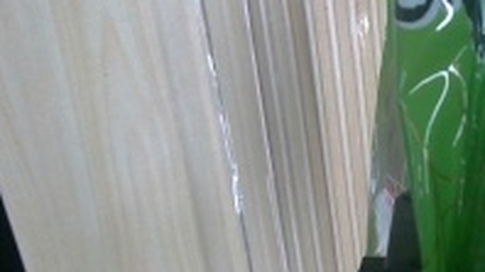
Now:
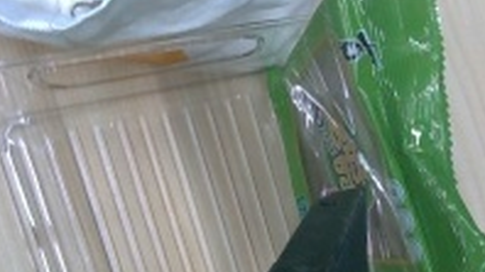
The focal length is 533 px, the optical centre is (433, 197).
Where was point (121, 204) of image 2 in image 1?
[332, 19]
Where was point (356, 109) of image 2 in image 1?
moved
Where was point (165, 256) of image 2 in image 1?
[363, 81]
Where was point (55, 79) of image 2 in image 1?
out of view
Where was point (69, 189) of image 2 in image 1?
out of view
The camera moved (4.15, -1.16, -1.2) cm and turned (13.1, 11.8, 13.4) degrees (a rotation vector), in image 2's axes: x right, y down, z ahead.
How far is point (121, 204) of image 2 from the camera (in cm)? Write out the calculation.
Same point in image 1: (332, 19)
Lens distortion: small
Without the rotation = (332, 19) rotated by (-13.1, -11.8, -13.4) degrees = (194, 180)
Shift in x = 194 − 121 = 73 px
Pixels from centre = 194 − 433 = -239 px
Depth = (focal length × move right − pixels from centre × move ahead) ÷ shift = (533 × 4.15 − (-239) × (-1.2)) ÷ 73 = (2211.95 − 286.8) ÷ 73 = 1925.15 ÷ 73 = 26.4 cm
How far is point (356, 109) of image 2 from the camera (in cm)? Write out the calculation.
Same point in image 1: it moved, so can't triangulate
Depth by eye ≈ 17.2 cm
